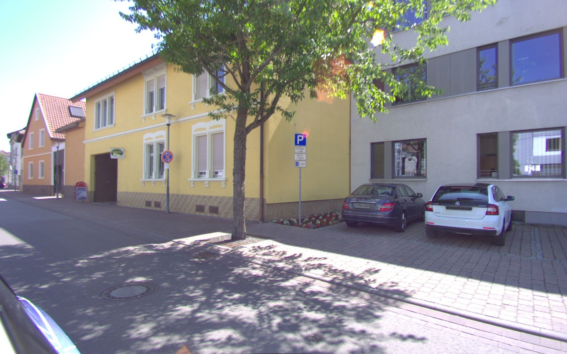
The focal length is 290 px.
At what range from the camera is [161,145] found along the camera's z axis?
1542cm

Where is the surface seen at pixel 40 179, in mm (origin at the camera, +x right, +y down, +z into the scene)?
(-23848, 350, 29369)

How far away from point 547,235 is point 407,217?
3.50 metres

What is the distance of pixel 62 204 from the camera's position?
18.2 metres

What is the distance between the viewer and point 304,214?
38.8 ft

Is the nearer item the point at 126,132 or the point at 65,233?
the point at 65,233

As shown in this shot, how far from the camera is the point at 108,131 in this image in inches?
737

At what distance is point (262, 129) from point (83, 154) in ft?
57.5

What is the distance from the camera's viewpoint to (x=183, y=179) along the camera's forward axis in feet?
44.0

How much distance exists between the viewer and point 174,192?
1389cm

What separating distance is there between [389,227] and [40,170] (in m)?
34.3

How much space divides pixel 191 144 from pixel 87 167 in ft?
40.5

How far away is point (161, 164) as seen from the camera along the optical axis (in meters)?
15.3

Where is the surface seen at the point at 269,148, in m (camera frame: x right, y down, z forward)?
(-0.33, -0.92, 10.28)

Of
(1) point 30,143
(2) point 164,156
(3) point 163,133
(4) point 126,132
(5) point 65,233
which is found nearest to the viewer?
(5) point 65,233

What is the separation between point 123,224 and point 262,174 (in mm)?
5092

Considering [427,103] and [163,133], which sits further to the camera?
[163,133]

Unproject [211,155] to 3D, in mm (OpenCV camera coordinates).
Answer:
(-2839, -839, 12353)

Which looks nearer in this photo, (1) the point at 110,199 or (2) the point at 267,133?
(2) the point at 267,133

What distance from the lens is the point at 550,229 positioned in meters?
8.88

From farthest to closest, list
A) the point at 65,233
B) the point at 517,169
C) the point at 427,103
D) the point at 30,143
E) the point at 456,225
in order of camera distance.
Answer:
the point at 30,143 → the point at 427,103 → the point at 517,169 → the point at 65,233 → the point at 456,225

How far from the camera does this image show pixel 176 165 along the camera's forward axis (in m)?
13.8

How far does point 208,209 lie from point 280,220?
3588 millimetres
